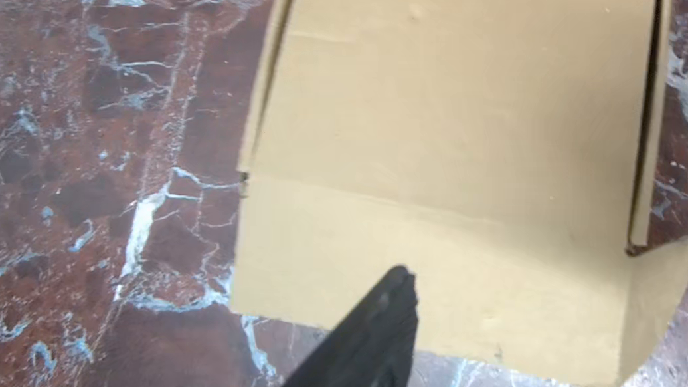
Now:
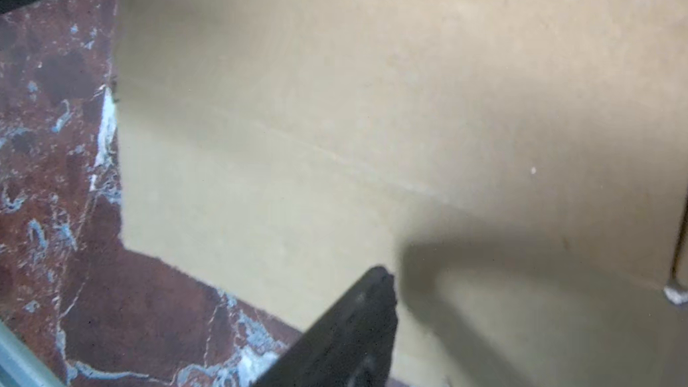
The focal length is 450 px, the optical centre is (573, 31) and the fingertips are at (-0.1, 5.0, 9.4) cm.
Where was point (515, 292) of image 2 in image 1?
[540, 277]
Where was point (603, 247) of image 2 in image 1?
[592, 234]
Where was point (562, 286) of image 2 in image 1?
[570, 265]
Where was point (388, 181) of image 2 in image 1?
[462, 219]
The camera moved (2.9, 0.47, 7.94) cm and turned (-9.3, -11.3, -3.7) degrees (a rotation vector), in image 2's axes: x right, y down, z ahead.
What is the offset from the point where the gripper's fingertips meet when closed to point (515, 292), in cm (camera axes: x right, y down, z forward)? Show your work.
Same point in image 1: (540, 277)
Lens distortion: small, but non-square pixels can throw off triangulation
Depth ≈ 8.9 cm
Right of the camera ≈ -1.1 cm
Down from the camera ≈ 4.9 cm
From the fingertips = (right, down, depth) - fingertips = (-1.1, 4.9, 8.9) - (-0.1, 5.0, 9.4) = (-1.0, -0.1, -0.5) cm
If I closed now, would that point be between the fingertips? yes
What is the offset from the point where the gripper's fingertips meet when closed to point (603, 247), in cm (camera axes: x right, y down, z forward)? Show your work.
Same point in image 1: (592, 234)
Lens distortion: small, but non-square pixels can throw off triangulation
Depth ≈ 8.3 cm
Right of the camera ≈ 0.6 cm
Down from the camera ≈ 3.7 cm
From the fingertips = (right, down, depth) - fingertips = (0.6, 3.7, 8.3) - (-0.1, 5.0, 9.4) = (0.7, -1.3, -1.1) cm
If I closed now, would that point be between the fingertips? maybe
